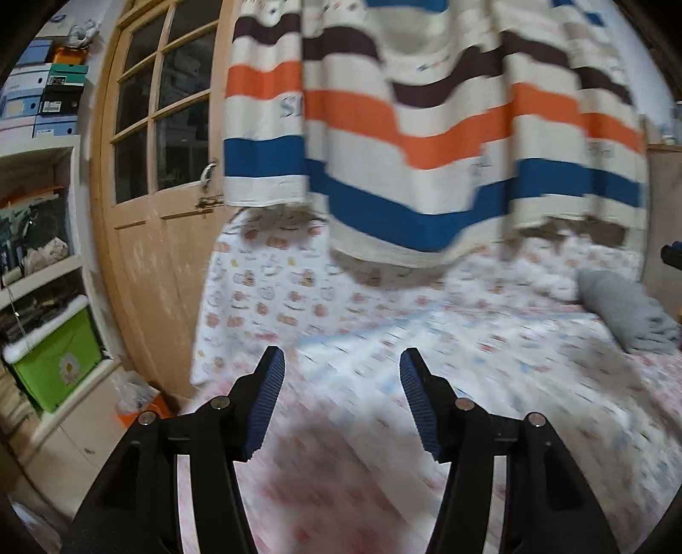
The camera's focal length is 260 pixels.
**Question:** Measure how much further back the surface at (205, 163) is relative to the patterned white bed sheet seen at (383, 341).
A. 41.3 centimetres
B. 14.3 centimetres
C. 70.3 centimetres
D. 24.3 centimetres
**Answer:** D. 24.3 centimetres

**Question:** Measure how much further back the surface at (179, 321) is relative to the surface at (353, 501).
A. 102.2 centimetres
B. 66.8 centimetres
**Answer:** B. 66.8 centimetres

**Question:** Measure how much further back the surface at (319, 367) is relative to the surface at (362, 415).
A. 3.1 centimetres
B. 8.5 centimetres
C. 5.2 centimetres
D. 1.9 centimetres
**Answer:** B. 8.5 centimetres

**Question:** Measure how much further back the surface at (213, 220) is relative to the surface at (296, 126).
A. 33.2 centimetres
B. 69.6 centimetres
C. 145.8 centimetres
**Answer:** A. 33.2 centimetres

